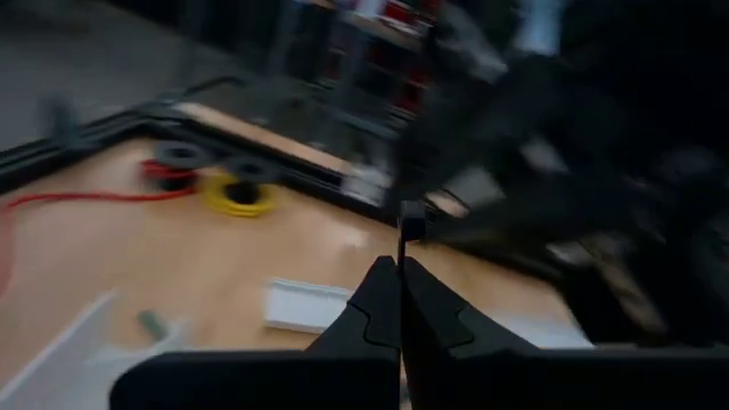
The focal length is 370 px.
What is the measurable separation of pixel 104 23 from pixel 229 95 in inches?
65.65

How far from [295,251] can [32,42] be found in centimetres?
323.5

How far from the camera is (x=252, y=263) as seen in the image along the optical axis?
0.351 meters

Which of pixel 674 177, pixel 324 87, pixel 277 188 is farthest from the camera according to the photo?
pixel 324 87

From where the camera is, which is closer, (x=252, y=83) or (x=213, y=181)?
(x=213, y=181)

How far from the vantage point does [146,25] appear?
3683 mm

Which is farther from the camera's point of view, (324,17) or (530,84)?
(324,17)

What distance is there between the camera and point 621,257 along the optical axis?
0.538ft

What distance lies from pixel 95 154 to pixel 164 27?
4.177 meters

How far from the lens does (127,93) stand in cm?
233.1

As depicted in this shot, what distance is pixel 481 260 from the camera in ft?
1.758

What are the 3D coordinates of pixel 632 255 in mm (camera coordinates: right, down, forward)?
(117, 21, 161)

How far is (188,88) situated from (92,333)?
9.612ft

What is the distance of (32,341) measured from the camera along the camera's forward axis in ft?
0.721

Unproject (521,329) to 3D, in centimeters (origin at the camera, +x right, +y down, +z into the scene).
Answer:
(17.4, 13.7, 41.4)

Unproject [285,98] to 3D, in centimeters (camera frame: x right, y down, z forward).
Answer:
(-73.0, -98.3, 329.8)

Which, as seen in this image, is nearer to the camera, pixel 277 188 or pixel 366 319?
pixel 366 319

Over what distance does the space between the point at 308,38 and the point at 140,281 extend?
319.9 centimetres

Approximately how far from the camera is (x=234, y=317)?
29.0 cm

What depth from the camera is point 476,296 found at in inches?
17.73

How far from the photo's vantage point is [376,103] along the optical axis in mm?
3229

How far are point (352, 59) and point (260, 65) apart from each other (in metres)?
1.250

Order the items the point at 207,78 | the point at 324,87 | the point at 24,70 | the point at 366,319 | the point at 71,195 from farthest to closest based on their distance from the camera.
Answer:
1. the point at 324,87
2. the point at 207,78
3. the point at 24,70
4. the point at 71,195
5. the point at 366,319
